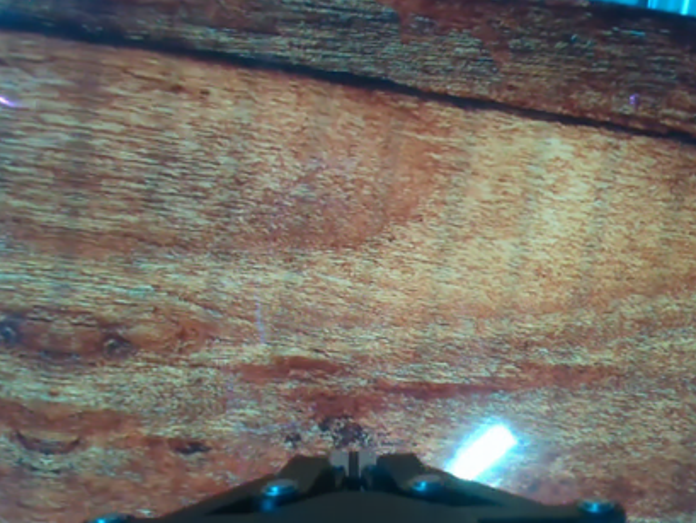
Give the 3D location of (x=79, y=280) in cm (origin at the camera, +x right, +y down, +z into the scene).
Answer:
(-14.0, 1.0, 40.6)

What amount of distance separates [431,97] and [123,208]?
171 millimetres

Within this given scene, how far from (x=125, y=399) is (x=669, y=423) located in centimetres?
30.0

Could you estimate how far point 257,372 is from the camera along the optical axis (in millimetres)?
417

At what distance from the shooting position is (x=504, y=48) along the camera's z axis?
399 millimetres

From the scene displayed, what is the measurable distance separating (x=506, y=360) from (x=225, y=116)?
0.655 ft

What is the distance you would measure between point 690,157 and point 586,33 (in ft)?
0.287

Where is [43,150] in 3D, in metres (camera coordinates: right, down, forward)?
(-0.155, -0.057, 0.397)

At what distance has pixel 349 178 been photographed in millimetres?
405

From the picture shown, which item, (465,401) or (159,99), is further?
(465,401)

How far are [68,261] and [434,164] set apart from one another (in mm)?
198

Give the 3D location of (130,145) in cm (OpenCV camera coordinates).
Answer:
(-11.2, -6.0, 39.9)

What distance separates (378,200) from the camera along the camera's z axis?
1.336ft

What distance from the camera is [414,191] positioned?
40.7 centimetres

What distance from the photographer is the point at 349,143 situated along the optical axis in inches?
15.87

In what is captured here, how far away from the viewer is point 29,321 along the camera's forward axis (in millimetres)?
408

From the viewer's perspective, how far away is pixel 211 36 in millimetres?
394

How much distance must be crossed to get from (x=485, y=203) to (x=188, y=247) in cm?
16.0

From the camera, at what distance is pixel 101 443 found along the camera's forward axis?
16.45 inches
